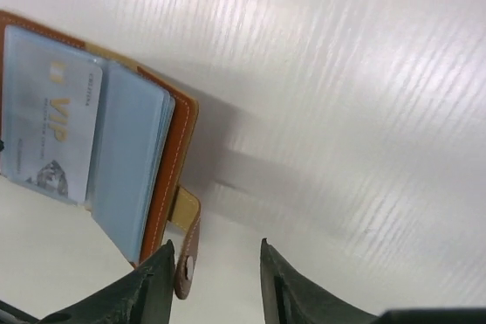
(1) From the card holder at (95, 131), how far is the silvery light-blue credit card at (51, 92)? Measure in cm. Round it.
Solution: 3 cm
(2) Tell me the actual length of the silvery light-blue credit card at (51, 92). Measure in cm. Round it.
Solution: 9 cm
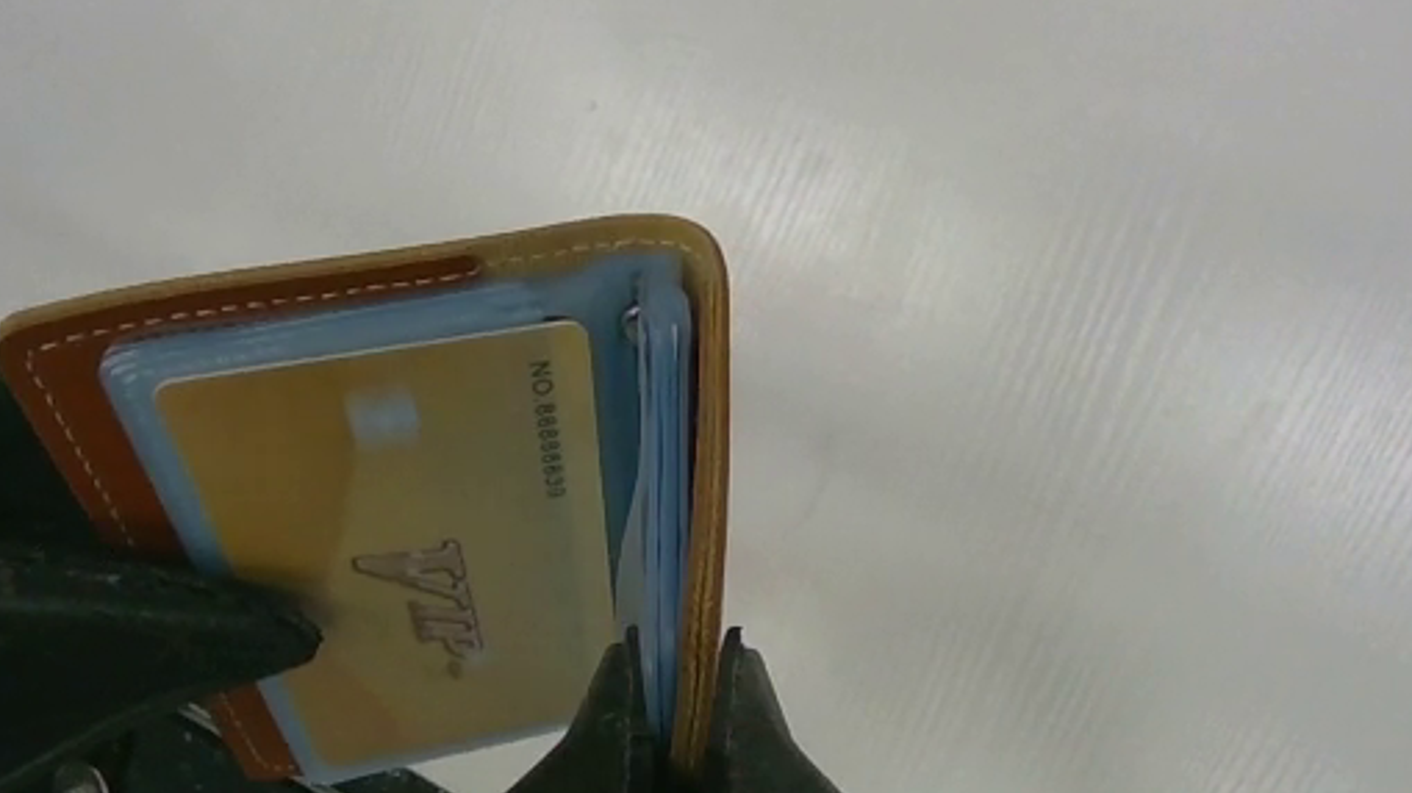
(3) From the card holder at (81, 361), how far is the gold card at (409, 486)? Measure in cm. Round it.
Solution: 4 cm
